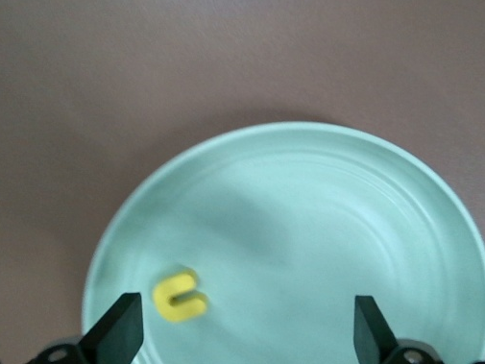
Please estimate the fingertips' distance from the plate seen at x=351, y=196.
2.9 inches
